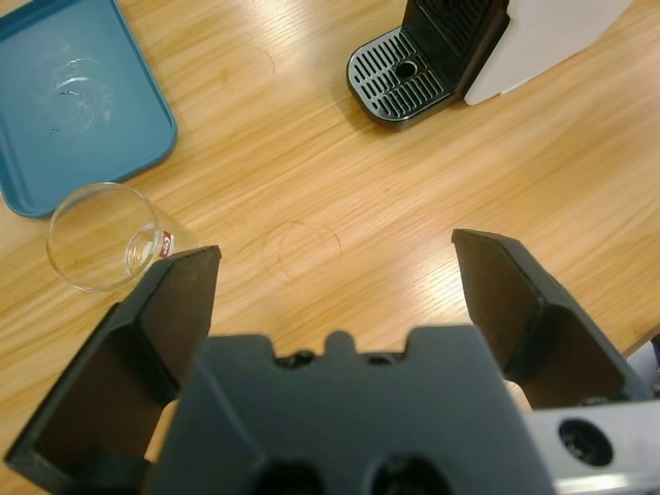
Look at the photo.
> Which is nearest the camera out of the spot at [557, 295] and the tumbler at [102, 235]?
The spot at [557, 295].
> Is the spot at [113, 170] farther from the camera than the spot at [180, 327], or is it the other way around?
The spot at [113, 170].
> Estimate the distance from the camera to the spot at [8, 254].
About 0.28 m.
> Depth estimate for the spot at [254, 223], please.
About 0.29 m.
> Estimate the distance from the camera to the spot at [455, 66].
About 0.26 m.
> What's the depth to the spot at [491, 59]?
About 0.24 m.
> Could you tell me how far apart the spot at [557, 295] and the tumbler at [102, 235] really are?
About 0.34 m.
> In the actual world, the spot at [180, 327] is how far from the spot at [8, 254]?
About 0.32 m.
